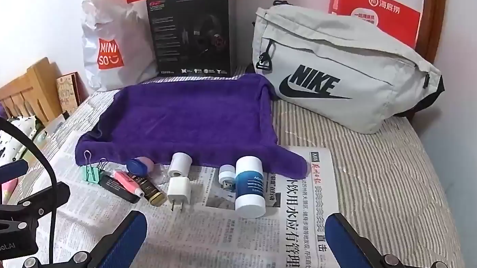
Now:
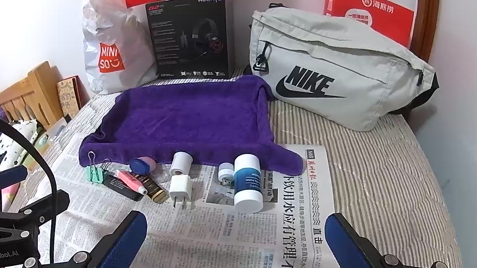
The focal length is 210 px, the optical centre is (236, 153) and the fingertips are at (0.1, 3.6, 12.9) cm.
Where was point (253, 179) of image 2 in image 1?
[255, 182]
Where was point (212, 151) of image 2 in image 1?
[213, 152]
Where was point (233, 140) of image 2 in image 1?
[235, 141]
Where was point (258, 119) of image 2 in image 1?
[261, 120]
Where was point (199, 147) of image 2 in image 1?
[199, 147]
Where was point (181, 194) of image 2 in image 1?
[180, 197]
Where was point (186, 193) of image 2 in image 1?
[185, 196]
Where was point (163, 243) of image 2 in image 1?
[160, 249]
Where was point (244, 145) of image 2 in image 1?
[246, 147]
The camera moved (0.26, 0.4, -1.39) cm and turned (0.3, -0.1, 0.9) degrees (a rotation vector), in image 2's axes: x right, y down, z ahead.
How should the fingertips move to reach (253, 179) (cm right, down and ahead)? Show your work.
Match in image 1: (255, 182)
Lens distortion: small
Corrected for the turn = (255, 182) rotated by (-0.3, 0.1, -0.9) degrees = (256, 183)
Disparity in y = 183 − 179 = 4 px, too small to triangulate
Depth by eye ≈ 26.1 cm
Right of the camera = (x − centre x) × depth / focal length = (253 − 236) × 26.1 / 210 = 2.1 cm
Down from the camera = (y − centre y) × depth / focal length = (179 − 153) × 26.1 / 210 = 3.2 cm
From the fingertips = (right, down, depth) − fingertips = (2.1, 3.2, 26.1) − (0.1, 3.6, 12.9) = (2.0, -0.4, 13.2) cm
Is that point where the fingertips would close? no
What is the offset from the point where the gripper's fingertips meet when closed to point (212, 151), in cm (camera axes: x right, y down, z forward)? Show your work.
Match in image 1: (213, 152)
Lens distortion: small
Corrected for the turn = (213, 152) rotated by (-0.3, 0.1, -0.9) degrees = (213, 153)
Disparity in y = 153 − 151 = 2 px, too small to triangulate
Depth by eye ≈ 30.2 cm
Right of the camera = (x − centre x) × depth / focal length = (212 − 236) × 30.2 / 210 = -3.5 cm
Down from the camera = (y − centre y) × depth / focal length = (151 − 153) × 30.2 / 210 = -0.3 cm
From the fingertips = (right, down, depth) − fingertips = (-3.5, -0.3, 30.2) − (0.1, 3.6, 12.9) = (-3.6, -3.9, 17.3) cm
Is that point where the fingertips would close? no
